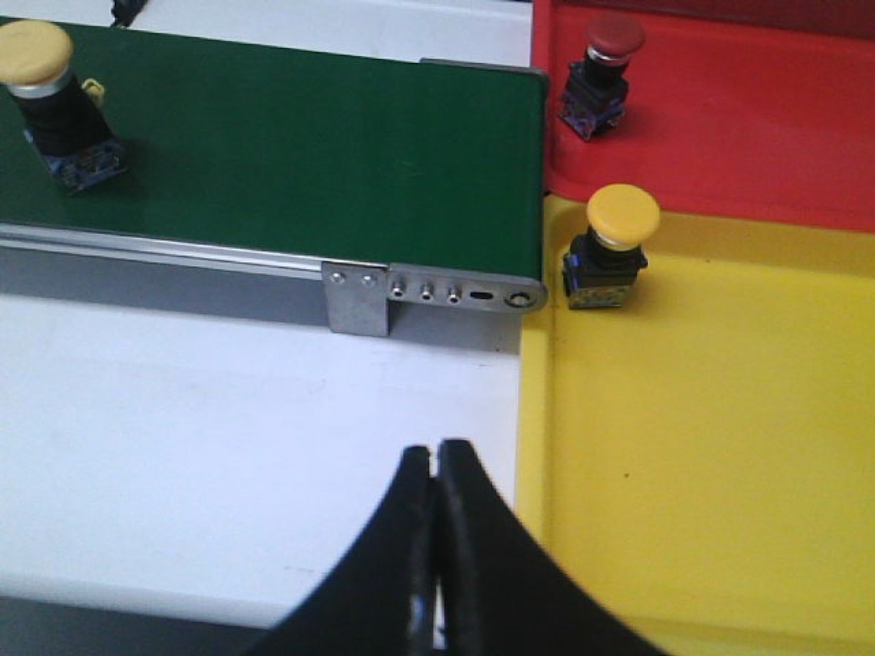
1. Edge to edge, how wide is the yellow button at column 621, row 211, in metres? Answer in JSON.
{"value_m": 0.036}
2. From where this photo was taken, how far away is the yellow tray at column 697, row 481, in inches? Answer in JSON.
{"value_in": 13.8}
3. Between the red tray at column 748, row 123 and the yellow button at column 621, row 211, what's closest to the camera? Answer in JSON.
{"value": "yellow button"}
